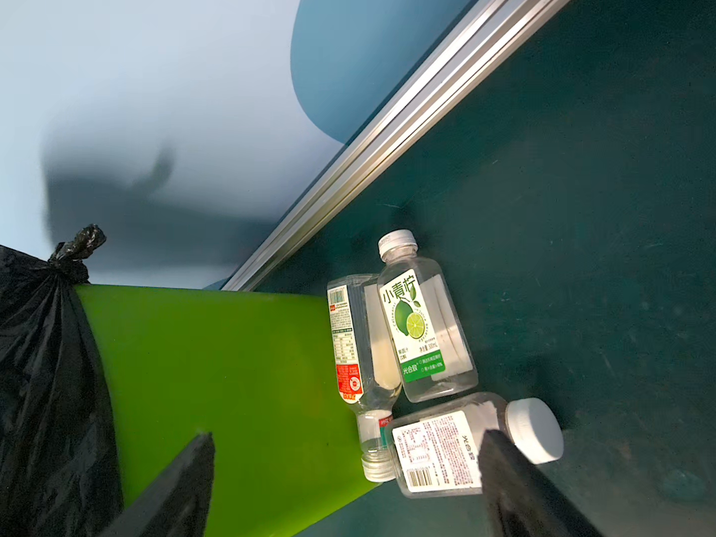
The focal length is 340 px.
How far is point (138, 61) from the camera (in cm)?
25.3
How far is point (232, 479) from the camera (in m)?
0.29
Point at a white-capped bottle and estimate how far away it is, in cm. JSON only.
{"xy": [369, 377], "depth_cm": 35.9}
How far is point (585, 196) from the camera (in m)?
0.25
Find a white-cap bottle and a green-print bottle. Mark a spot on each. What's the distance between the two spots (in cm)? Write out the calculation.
White-cap bottle: pixel (432, 438), depth ~ 30.1 cm
Green-print bottle: pixel (432, 352), depth ~ 30.5 cm
Gap in the image plane ~ 7.0 cm
Depth gap = 30.5 - 30.1 = 0.4 cm
Distance = sqrt(gap in the image plane**2 + depth gap**2) = sqrt(7.0**2 + 0.4**2) = 7.0 cm
